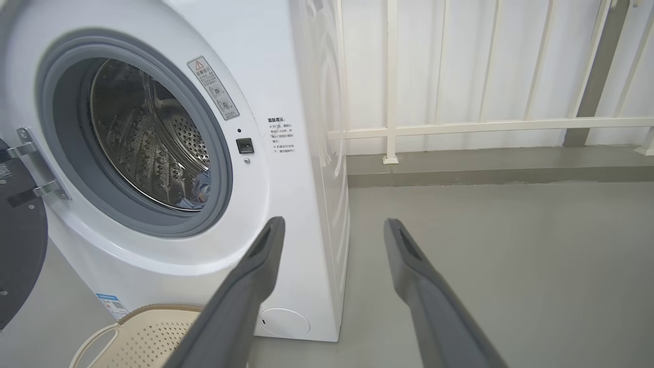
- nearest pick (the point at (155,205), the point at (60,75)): The point at (60,75)
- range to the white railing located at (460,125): 100.2 cm
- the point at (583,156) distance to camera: 97.7 cm
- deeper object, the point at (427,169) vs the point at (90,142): The point at (427,169)
